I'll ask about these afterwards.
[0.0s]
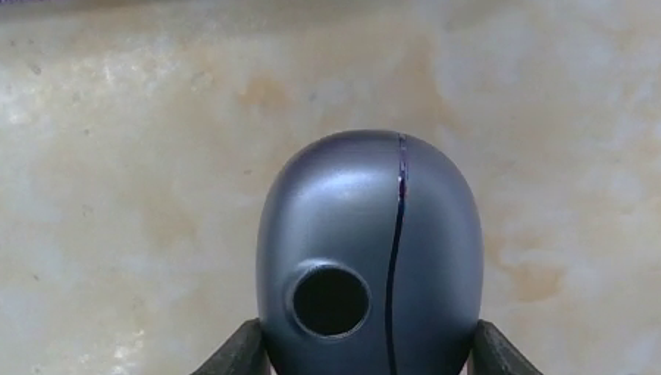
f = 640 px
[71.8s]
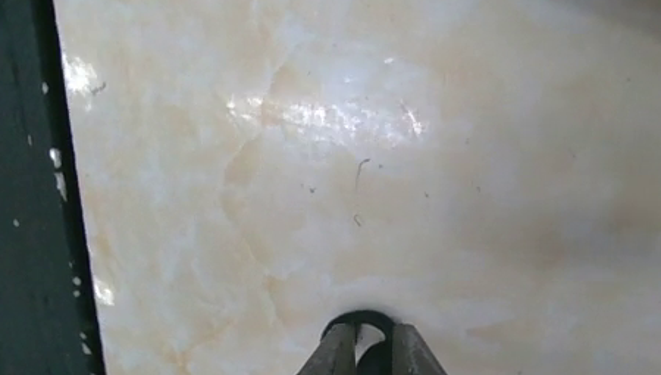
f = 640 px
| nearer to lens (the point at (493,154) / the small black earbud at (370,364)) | the point at (493,154) |
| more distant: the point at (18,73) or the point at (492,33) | the point at (18,73) |
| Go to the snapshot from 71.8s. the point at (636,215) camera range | 16.1 cm |
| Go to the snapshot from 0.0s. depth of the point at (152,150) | 19.6 cm |
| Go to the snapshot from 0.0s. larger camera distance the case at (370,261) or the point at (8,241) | the point at (8,241) |
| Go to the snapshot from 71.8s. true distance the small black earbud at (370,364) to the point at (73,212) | 11.0 cm |
